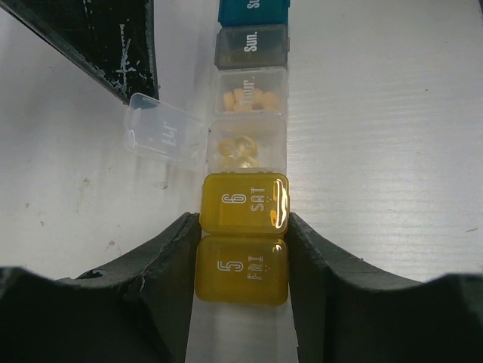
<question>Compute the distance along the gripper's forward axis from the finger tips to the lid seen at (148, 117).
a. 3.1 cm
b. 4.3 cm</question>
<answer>a. 3.1 cm</answer>
